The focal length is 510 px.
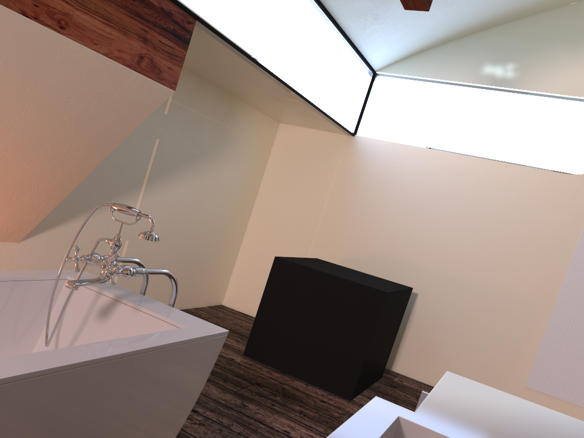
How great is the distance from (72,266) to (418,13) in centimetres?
312

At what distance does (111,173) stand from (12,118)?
1.23m

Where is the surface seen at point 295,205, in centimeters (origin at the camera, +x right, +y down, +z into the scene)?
(4, -32, 486)

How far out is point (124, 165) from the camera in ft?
11.2

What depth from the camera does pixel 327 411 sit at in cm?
313

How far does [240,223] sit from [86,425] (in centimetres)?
365

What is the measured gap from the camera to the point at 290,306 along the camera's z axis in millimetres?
3599

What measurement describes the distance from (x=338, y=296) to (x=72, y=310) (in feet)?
6.16

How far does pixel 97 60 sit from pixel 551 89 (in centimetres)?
347

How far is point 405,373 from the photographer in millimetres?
4348

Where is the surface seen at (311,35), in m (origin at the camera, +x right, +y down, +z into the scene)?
(0.14, -1.44, 3.58)

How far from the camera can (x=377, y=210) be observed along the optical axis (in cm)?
452

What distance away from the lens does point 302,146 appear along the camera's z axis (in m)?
4.89

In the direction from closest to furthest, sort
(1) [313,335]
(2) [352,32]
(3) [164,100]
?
(3) [164,100], (1) [313,335], (2) [352,32]

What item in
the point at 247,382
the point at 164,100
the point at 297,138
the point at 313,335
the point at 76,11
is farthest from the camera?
the point at 297,138

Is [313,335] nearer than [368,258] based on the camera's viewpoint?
Yes

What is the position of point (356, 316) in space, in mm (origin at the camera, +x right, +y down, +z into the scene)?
(434, 520, 3388)

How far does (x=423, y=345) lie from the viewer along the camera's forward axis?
4.29 meters

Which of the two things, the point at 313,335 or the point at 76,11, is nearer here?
the point at 76,11

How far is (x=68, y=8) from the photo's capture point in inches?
75.2

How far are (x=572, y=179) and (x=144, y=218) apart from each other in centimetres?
326

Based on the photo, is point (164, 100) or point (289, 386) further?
point (289, 386)

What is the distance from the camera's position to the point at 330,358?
3.46 metres
